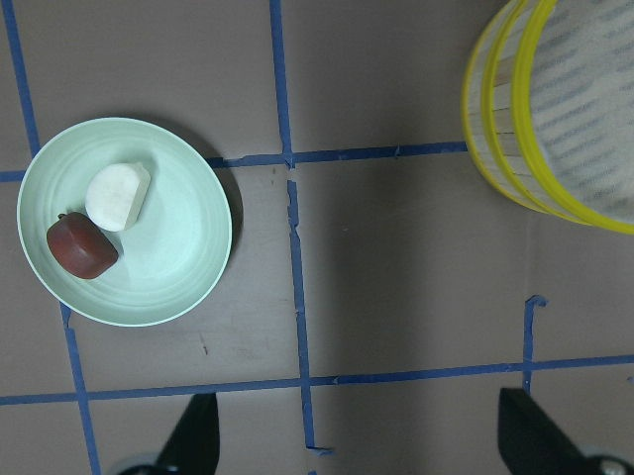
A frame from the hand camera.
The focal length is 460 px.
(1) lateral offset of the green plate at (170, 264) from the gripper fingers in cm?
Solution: left by 16.5 cm
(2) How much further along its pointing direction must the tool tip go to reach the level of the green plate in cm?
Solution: 30.4 cm
